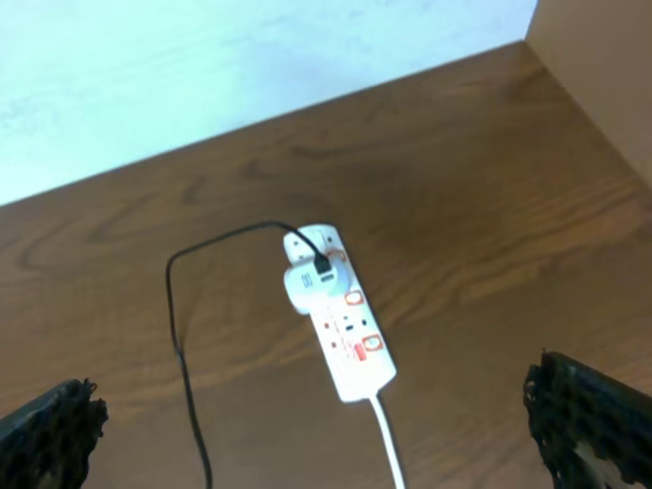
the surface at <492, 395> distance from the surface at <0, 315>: 0.60 m.
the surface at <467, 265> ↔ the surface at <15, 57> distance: 0.56 m.
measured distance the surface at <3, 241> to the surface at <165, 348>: 0.30 m.
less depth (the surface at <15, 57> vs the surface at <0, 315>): The surface at <15, 57>.
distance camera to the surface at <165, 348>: 0.51 m.
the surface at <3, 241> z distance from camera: 0.59 m.
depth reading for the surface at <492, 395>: 0.47 m.
